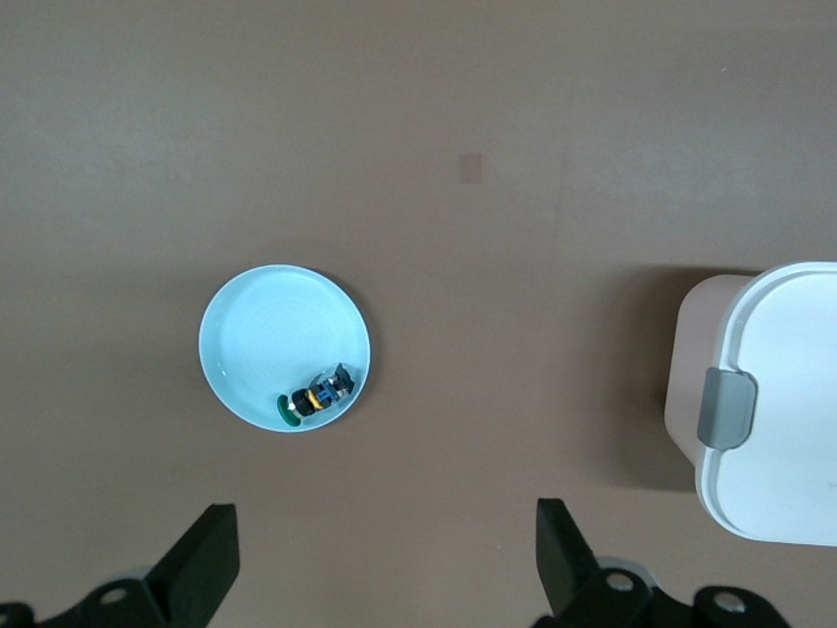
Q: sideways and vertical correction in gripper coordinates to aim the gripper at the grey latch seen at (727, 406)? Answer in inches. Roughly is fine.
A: right: 10in, then down: 1in
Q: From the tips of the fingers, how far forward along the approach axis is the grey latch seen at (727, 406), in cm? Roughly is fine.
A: 23cm
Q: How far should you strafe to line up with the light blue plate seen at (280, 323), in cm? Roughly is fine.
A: left: 15cm
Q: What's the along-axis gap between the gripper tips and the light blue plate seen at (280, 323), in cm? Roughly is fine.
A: 39cm
